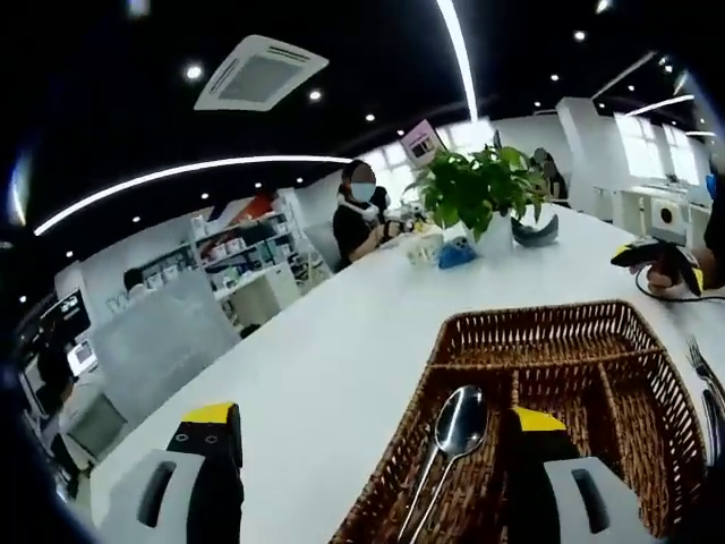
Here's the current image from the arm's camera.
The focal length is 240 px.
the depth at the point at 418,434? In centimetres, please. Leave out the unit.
17.5

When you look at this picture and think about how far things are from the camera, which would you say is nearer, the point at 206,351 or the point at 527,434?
point at 527,434

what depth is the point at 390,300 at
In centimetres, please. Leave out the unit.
54.7

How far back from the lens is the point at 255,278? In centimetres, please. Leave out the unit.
238.7

